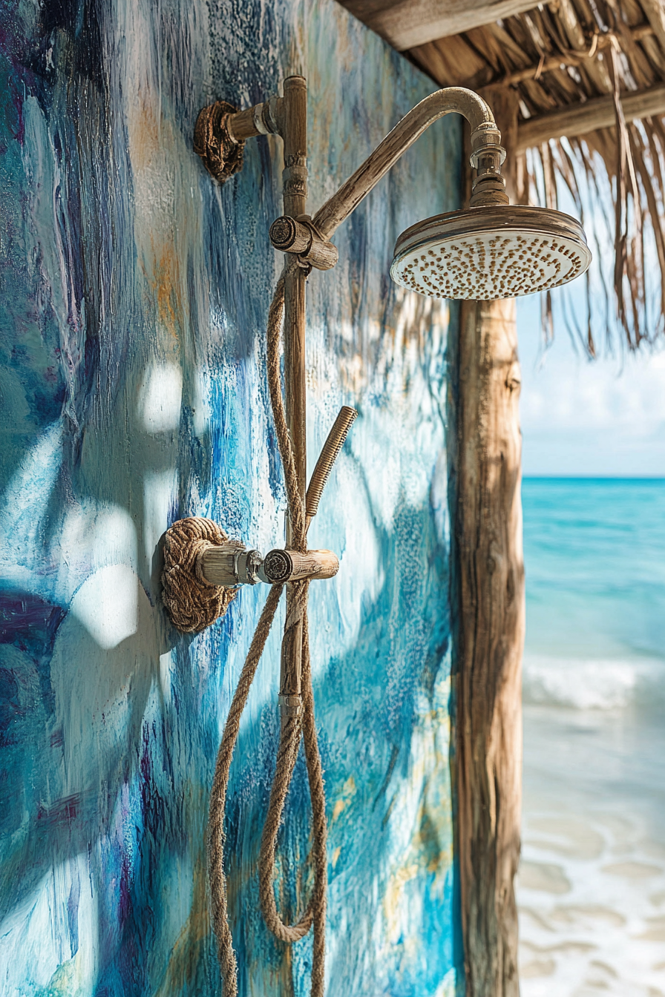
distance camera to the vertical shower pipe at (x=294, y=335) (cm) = 109
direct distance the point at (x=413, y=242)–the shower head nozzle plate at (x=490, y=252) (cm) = 7
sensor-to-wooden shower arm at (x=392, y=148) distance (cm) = 106
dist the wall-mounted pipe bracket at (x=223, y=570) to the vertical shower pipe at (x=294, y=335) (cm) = 27
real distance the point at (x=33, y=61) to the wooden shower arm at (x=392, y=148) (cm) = 37
